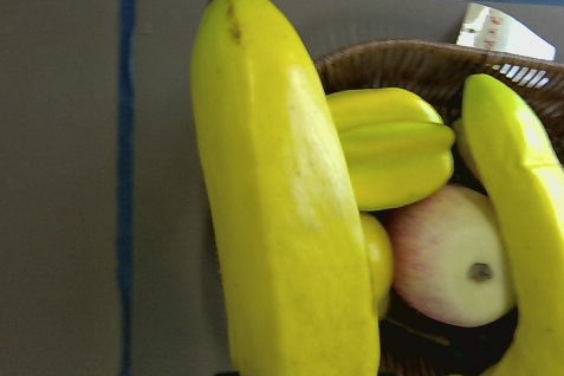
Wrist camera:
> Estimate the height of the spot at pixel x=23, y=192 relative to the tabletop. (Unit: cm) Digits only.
0.0
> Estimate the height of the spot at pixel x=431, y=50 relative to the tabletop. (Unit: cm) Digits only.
4.6
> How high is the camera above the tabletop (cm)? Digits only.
35.2
